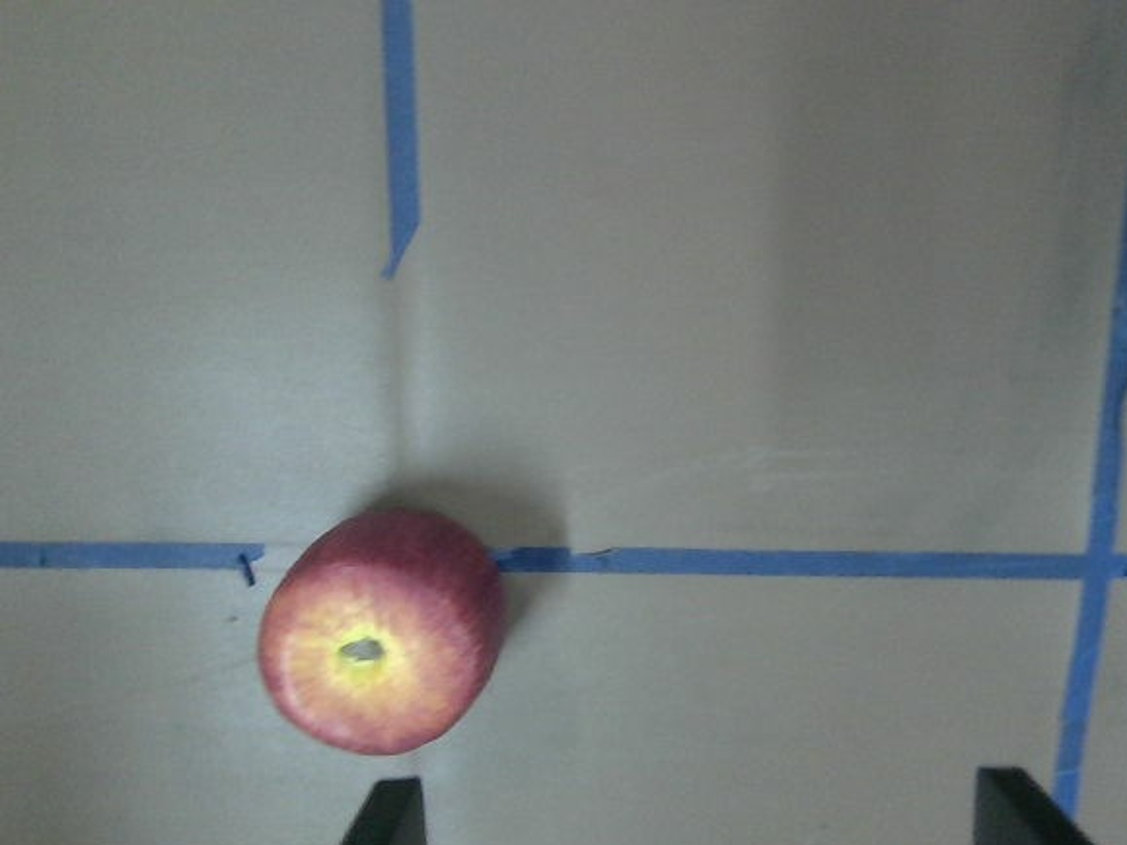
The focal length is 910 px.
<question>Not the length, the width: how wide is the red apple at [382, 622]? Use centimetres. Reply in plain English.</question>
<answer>From the image, the width of the red apple at [382, 622] is estimated at 6.8 cm.</answer>
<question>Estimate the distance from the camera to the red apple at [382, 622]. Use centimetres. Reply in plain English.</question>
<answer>The camera is separated from the red apple at [382, 622] by 26.9 cm.</answer>
